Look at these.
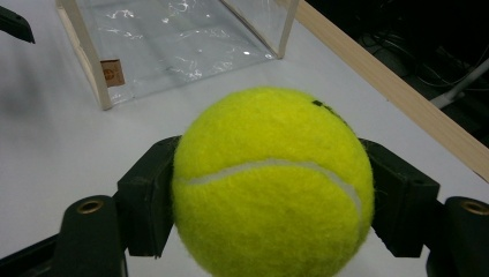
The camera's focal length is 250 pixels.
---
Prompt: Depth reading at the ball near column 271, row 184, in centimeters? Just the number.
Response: 6.0

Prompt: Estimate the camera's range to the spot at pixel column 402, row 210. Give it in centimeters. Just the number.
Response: 7.0

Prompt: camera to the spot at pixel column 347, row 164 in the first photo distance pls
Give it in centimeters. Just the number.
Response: 6.4

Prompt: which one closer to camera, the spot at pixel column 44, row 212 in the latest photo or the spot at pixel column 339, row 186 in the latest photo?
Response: spot at pixel column 339, row 186 in the latest photo

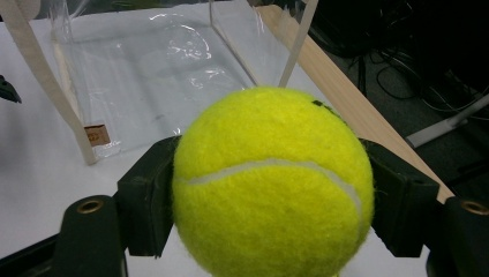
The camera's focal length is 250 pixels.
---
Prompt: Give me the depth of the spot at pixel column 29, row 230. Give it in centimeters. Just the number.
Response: 22.9

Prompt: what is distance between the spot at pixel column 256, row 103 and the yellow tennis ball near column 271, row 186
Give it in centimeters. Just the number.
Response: 2.4

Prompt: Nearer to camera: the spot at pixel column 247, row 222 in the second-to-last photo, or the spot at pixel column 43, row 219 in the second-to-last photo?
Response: spot at pixel column 247, row 222 in the second-to-last photo

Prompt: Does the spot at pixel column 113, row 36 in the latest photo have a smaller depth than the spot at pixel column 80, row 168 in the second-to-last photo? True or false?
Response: false

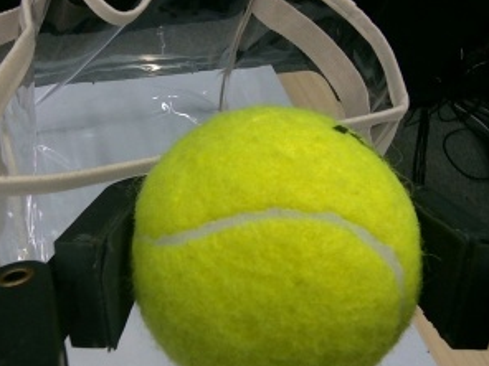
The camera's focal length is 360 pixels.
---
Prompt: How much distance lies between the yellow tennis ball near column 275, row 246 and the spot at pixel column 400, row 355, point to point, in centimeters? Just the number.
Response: 36.3

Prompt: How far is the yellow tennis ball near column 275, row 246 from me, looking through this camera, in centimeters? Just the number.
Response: 6.0

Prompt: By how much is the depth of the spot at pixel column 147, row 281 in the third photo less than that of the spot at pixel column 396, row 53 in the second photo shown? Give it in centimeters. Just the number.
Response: 159.1

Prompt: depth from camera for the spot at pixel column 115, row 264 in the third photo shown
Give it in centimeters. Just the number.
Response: 7.2

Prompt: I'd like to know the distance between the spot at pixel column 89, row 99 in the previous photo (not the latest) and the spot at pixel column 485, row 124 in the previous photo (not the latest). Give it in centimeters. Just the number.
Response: 186.7

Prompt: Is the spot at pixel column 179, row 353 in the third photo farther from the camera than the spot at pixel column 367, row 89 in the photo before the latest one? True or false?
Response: false

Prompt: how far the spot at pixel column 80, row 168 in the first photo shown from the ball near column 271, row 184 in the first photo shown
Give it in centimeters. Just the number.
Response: 23.5

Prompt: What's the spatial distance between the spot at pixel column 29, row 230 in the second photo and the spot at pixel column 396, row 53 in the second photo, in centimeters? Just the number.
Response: 198.5

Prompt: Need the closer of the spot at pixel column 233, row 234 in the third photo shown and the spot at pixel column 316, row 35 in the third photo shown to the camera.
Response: spot at pixel column 233, row 234 in the third photo shown

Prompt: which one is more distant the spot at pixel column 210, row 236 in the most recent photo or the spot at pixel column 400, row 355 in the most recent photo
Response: spot at pixel column 400, row 355 in the most recent photo

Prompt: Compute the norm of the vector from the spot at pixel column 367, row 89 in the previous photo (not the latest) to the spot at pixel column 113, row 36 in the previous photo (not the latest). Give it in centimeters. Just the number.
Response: 139.2

